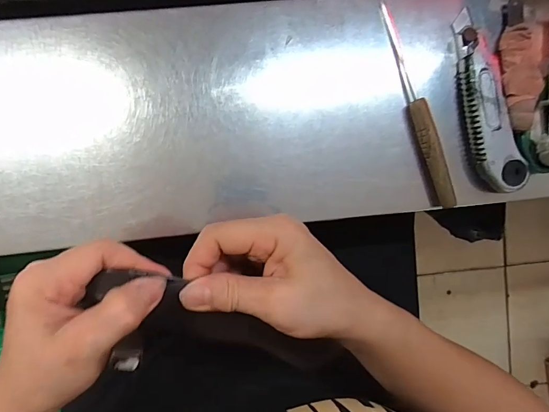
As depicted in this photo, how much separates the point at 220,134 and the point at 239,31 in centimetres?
9.0

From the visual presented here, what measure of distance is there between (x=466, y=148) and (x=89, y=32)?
35.4 centimetres

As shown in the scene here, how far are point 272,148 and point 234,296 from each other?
168mm

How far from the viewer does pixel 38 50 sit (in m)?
0.33

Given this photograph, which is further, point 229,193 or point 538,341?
point 538,341

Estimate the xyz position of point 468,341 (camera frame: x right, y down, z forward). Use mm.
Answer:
(641, 453, 1276)

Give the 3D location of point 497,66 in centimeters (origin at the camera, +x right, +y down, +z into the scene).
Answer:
(19.7, -12.4, 36.4)

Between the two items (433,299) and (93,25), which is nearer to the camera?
(93,25)

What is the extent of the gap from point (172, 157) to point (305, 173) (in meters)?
0.12

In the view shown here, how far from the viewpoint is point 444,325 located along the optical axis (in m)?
1.26

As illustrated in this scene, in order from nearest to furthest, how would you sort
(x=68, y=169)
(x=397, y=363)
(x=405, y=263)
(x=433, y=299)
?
1. (x=397, y=363)
2. (x=68, y=169)
3. (x=405, y=263)
4. (x=433, y=299)

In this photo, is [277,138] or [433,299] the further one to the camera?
[433,299]

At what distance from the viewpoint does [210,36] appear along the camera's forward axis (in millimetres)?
341

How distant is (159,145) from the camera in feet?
1.10

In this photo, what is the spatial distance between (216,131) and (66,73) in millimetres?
136

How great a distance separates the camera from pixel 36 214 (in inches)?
12.68

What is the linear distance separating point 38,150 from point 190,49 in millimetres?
158

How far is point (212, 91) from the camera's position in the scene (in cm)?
34.4

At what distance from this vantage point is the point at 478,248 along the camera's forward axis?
129.9cm

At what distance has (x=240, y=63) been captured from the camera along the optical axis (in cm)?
34.7

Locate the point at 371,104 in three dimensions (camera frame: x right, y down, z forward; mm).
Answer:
(86, -90, 359)

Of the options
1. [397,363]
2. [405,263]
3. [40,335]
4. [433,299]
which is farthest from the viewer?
[433,299]

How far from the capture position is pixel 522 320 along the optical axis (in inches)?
50.36
